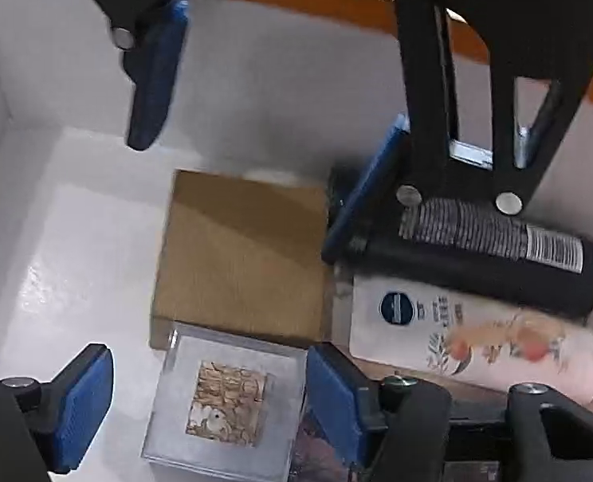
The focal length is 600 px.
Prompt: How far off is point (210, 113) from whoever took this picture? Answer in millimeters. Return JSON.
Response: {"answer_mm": 242}

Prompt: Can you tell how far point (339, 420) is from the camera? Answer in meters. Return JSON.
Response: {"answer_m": 0.109}

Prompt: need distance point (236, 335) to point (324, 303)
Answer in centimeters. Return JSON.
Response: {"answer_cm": 3.6}

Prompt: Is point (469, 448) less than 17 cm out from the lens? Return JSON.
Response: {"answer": true}

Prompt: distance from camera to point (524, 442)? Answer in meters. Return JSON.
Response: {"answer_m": 0.081}

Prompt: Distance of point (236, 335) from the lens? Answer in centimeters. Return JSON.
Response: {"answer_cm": 20.9}

